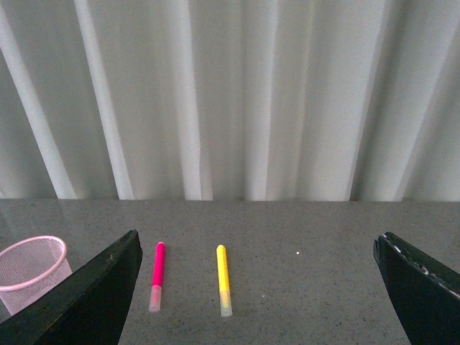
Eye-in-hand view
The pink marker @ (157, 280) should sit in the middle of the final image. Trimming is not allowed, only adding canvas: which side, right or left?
left
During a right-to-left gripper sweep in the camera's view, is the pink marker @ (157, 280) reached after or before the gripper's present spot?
after
